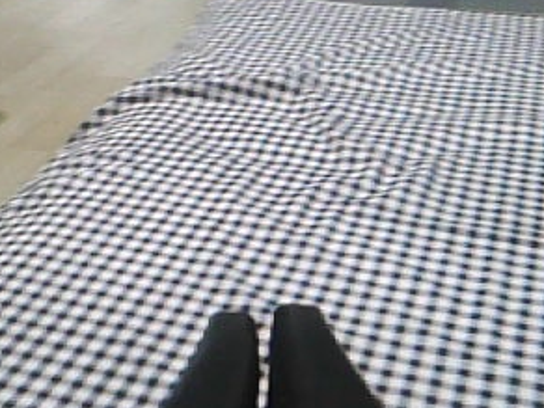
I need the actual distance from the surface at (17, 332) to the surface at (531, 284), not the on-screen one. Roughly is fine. 0.48 m.
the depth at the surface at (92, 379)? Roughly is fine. 0.79 m.
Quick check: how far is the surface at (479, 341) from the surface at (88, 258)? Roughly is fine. 0.39 m.
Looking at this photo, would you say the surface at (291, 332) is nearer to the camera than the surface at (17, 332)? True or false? True.
